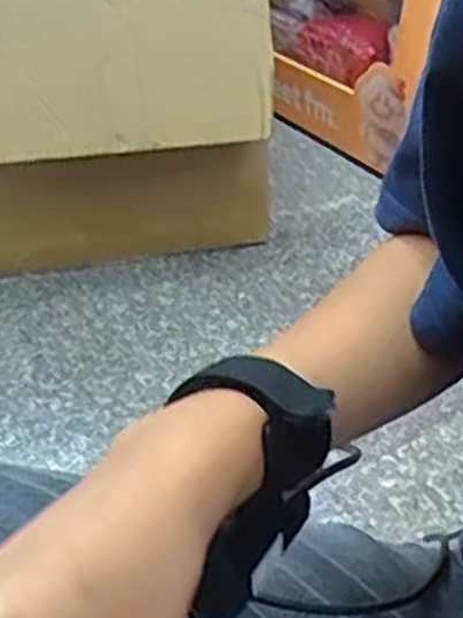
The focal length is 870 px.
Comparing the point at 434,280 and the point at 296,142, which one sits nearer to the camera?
the point at 434,280

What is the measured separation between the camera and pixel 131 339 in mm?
914

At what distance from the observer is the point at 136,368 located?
34.50 inches

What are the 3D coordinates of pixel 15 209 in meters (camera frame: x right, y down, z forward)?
(-0.234, -0.108, 0.941)

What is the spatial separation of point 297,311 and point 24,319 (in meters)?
0.298

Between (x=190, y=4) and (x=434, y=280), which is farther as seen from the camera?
(x=190, y=4)

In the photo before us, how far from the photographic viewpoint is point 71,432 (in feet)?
2.630

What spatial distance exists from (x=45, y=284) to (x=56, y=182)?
12.7cm

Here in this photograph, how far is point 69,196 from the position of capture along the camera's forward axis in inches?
38.06

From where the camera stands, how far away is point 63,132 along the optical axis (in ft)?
2.771

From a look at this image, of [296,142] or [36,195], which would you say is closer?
[36,195]

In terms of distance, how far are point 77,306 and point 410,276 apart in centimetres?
62.9

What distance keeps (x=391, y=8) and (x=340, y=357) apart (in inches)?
35.89

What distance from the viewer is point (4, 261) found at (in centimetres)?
101.0

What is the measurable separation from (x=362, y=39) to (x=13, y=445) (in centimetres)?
71.5

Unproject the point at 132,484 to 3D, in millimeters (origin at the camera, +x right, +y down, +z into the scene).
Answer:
(-30, 53, 263)

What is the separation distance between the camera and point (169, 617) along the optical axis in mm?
245

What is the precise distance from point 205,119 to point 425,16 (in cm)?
32.7

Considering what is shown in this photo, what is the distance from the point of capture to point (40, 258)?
101.3 centimetres

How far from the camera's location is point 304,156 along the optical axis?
122.9cm

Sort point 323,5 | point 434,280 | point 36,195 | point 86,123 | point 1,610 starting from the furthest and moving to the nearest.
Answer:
point 323,5, point 36,195, point 86,123, point 434,280, point 1,610

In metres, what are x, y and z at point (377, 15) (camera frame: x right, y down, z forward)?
(0.195, -0.391, 1.158)

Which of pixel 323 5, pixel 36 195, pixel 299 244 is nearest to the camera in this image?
pixel 36 195
